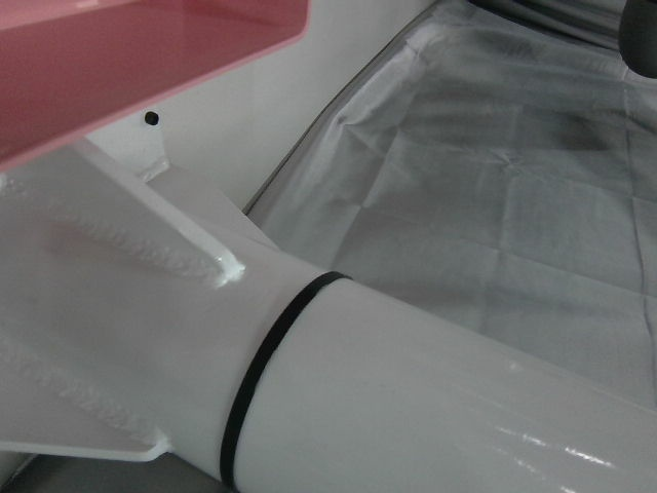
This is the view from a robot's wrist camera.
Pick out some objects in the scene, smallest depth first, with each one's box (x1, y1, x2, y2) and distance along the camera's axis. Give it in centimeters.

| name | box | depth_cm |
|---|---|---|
| pink tray | [0, 0, 309, 170] | 23.6 |
| grey fabric sheet | [250, 0, 657, 407] | 72.3 |

